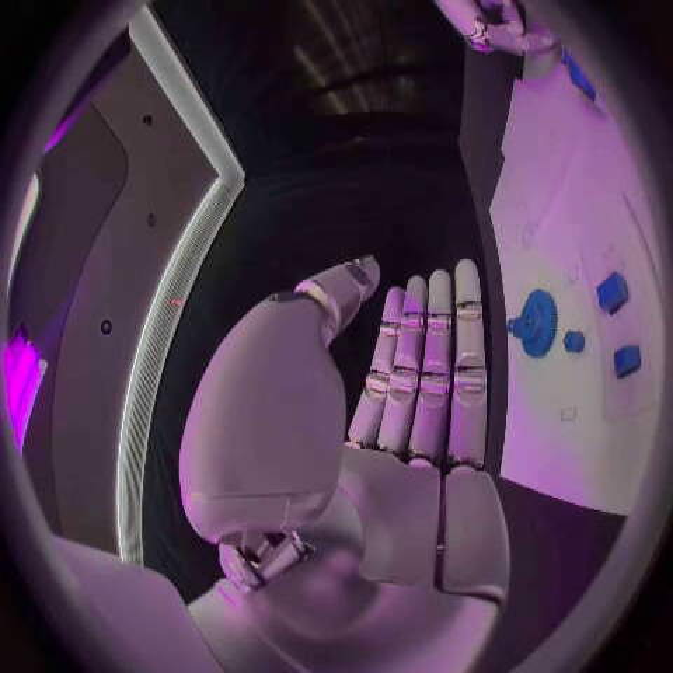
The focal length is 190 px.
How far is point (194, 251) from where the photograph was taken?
112.0 centimetres

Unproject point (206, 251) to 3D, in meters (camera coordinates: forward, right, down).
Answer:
(1.189, -1.017, -0.525)

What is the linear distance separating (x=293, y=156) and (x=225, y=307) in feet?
3.166

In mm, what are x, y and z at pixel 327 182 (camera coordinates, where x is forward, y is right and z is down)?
(871, -64, -648)

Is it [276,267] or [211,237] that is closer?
[276,267]

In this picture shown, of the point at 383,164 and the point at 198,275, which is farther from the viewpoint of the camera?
the point at 198,275

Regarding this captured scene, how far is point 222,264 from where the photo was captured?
1.026 m

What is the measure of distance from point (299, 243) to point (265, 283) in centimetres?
21.3

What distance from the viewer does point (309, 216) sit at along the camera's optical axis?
33.12 inches

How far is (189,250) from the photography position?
1.096 meters

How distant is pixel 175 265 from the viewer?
1.037m

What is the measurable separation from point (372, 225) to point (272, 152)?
103.8 centimetres

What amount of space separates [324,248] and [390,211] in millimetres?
295

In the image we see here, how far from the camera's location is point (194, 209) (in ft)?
3.527

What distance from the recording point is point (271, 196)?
1.033 meters

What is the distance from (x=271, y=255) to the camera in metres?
0.858

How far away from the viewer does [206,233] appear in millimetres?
1166

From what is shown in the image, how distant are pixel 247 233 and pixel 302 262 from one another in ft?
1.746

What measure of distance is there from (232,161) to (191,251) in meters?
0.681

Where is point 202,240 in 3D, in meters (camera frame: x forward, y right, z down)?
(1.152, -1.043, -0.590)

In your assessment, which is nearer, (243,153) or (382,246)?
(382,246)
